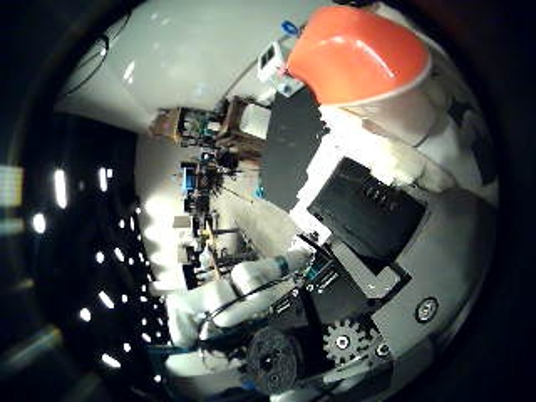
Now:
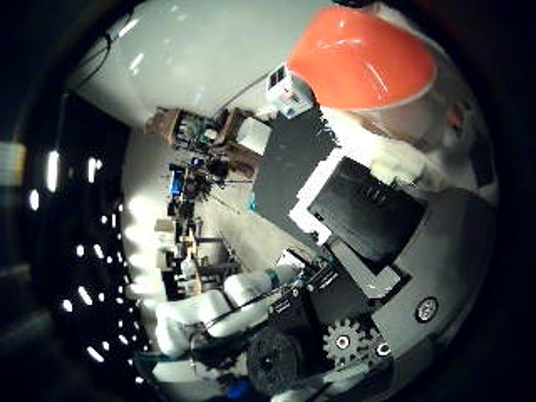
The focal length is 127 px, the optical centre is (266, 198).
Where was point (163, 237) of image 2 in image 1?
[182, 233]
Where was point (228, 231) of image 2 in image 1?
[244, 221]
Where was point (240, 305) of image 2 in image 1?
[246, 293]
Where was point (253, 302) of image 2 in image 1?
[260, 290]
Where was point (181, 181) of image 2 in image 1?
[194, 177]
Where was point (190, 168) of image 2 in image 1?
[200, 163]
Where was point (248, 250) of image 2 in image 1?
[264, 238]
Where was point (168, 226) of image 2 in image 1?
[185, 222]
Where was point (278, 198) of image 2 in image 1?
[287, 184]
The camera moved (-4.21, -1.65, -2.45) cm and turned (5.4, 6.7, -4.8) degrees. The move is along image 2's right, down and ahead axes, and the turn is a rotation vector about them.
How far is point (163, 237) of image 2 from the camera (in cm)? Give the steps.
In image 1: (182, 233)
Lens distortion: too large to triangulate
Depth by eye ≈ 474.5 cm
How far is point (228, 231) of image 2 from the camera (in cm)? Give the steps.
In image 1: (244, 221)
Lens distortion: small
Corrected for the turn = (244, 221) rotated by (-5.4, -6.7, 4.8) degrees = (225, 232)
Shift in x = 225 - 228 = -3 px, too small to triangulate
Depth by eye ≈ 253.9 cm
